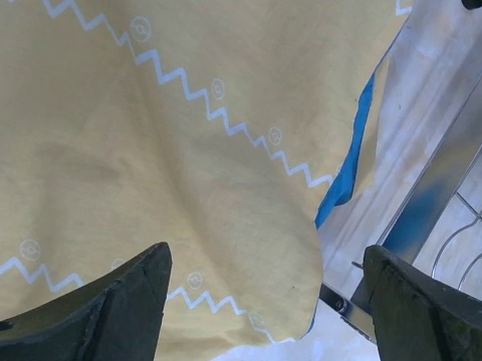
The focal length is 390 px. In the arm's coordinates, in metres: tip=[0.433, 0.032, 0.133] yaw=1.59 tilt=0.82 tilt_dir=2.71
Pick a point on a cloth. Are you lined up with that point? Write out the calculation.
Cloth: pixel (134, 106)
Where the gripper would land if it went straight down: (213, 222)
Gap right in the picture ≈ -0.036 m
Gap up in the picture ≈ 0.063 m
Picture right, in the arm's axes = (cos(yaw), sin(yaw)) = (cos(1.59), sin(1.59)) = (-0.019, 1.000)
Picture up, in the arm's axes = (-sin(yaw), cos(yaw)) = (-1.000, -0.019)
Move = gap right · picture right + gap up · picture up = -0.036 · (-0.019, 1.000) + 0.063 · (-1.000, -0.019) = (-0.062, -0.037) m
Goal = tip + move = (0.433, 0.032) + (-0.062, -0.037) = (0.371, -0.005) m
Distance to move = √((-0.062)² + (-0.037)²) = 0.072 m
Lined up (within 0.02 m)? 0.072 ≥ 0.02, so no
